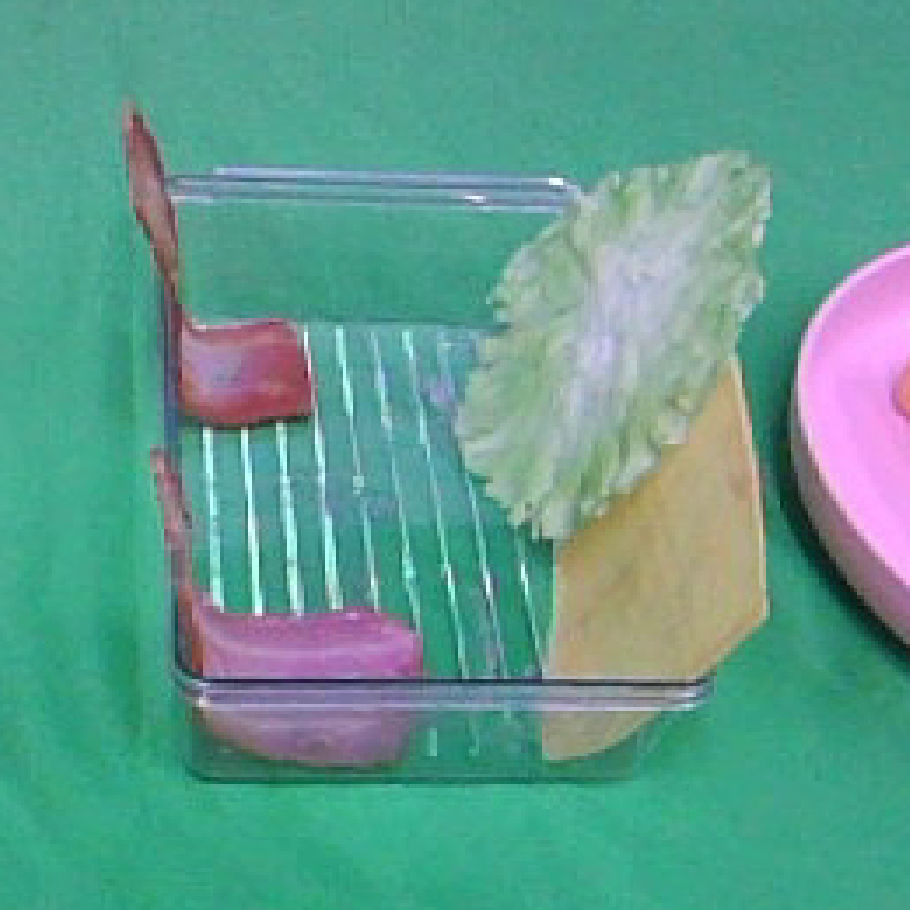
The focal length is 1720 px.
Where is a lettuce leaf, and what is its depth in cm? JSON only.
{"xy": [624, 302], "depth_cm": 48.6}
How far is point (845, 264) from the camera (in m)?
0.592
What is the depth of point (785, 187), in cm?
61.6
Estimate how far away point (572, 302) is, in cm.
50.8
